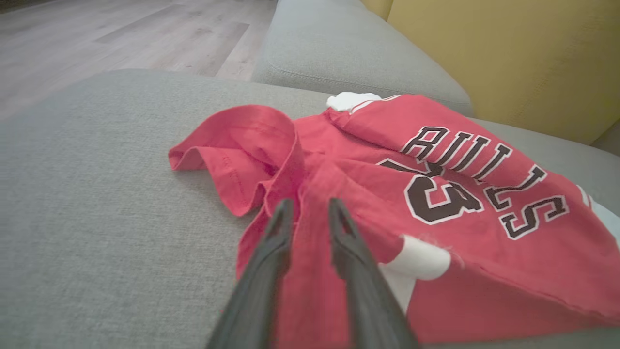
Does the gap between the lens and point (128, 190) exceed 4 inches?
Yep
I'm trying to tell which is farther from the camera, point (110, 263) or point (106, 14).
point (106, 14)
How far back from the lens is point (422, 89)? In inches, please. Leave out the unit.
21.7
Taking point (125, 182) as the reference, how far behind it is point (238, 44) in depth? In inches, please. Leave out the unit.
54.5
Along the viewing direction, how far away is point (135, 121)? In inches, please. Leave out the unit.
9.0
What is the Euclidean distance between point (128, 190) and point (110, 263)? In inches, please. Leave out the unit.
2.2
